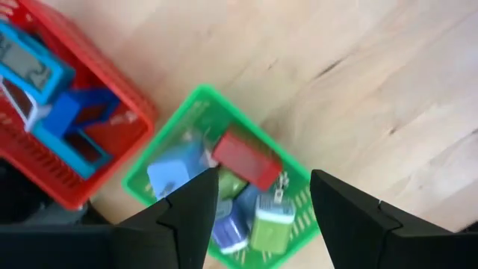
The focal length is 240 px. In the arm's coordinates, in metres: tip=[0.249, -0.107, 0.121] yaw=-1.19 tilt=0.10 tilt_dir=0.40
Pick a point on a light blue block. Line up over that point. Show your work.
Light blue block: at (173, 170)
Spot straight below the gripper: (255, 137)
Gap right in the image ≈ -0.056 m
Gap up in the image ≈ -0.016 m
Image right, in the arm's axes = (cos(yaw), sin(yaw)) = (cos(-1.19), sin(-1.19)) = (0.372, -0.928)
Image up, in the arm's axes = (-sin(yaw), cos(yaw)) = (0.928, 0.372)
Move = gap right × image right + gap up × image up = -0.056 × (0.372, -0.928) + (-0.016) × (0.928, 0.372) = (-0.036, 0.046) m
Goal = tip + move = (0.249, -0.107) + (-0.036, 0.046) = (0.213, -0.061) m
Length of the move = √((-0.036)² + 0.046²) = 0.058 m
Lined up already (within 0.02 m)? 0.058 ≥ 0.02, so no
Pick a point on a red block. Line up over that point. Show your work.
Red block: at (246, 159)
Spot straight below the gripper: (255, 137)
Gap right in the image ≈ -0.006 m
Gap up in the image ≈ -0.021 m
Image right, in the arm's axes = (cos(yaw), sin(yaw)) = (cos(-1.19), sin(-1.19)) = (0.372, -0.928)
Image up, in the arm's axes = (-sin(yaw), cos(yaw)) = (0.928, 0.372)
Move = gap right × image right + gap up × image up = -0.006 × (0.372, -0.928) + (-0.021) × (0.928, 0.372) = (-0.022, -0.002) m
Goal = tip + move = (0.249, -0.107) + (-0.022, -0.002) = (0.227, -0.109) m
Length of the move = √((-0.022)² + (-0.002)²) = 0.022 m
Lined up already (within 0.02 m)? 0.022 ≥ 0.02, so no
